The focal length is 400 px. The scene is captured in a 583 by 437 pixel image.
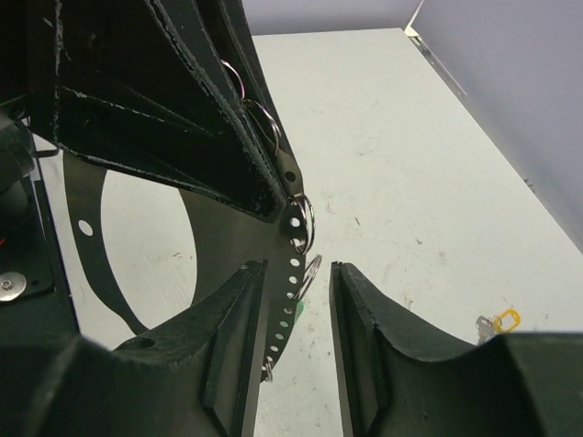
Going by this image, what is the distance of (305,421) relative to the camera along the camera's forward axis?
1.293ft

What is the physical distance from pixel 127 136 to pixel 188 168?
0.022 metres

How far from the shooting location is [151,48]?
0.388ft

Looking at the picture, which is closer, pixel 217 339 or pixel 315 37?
pixel 217 339

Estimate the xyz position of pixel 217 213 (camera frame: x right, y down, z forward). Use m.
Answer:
(-0.030, -0.002, 0.161)

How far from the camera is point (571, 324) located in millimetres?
543

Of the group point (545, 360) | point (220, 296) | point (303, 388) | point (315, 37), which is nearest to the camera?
point (545, 360)

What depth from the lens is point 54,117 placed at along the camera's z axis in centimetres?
12.6

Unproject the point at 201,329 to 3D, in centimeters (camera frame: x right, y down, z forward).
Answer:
(-1.8, 2.3, 8.2)

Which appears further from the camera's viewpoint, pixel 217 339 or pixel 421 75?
pixel 421 75

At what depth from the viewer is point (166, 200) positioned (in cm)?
48.4

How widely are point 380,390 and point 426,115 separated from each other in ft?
2.356

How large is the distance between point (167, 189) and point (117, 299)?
290mm

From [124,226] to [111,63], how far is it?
1.178 ft

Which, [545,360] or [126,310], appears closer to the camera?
[545,360]

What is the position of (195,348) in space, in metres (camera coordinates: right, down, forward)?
(-0.016, 0.022, 0.068)

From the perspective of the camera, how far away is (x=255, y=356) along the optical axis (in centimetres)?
12.1

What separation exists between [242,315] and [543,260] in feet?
2.089

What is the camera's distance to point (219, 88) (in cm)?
12.0

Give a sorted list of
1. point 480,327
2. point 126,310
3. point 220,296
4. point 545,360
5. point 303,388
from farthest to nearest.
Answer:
point 480,327 → point 303,388 → point 126,310 → point 220,296 → point 545,360

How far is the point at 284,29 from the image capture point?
73.5 centimetres

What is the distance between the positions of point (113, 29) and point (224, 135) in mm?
44

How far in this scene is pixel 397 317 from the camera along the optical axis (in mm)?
88
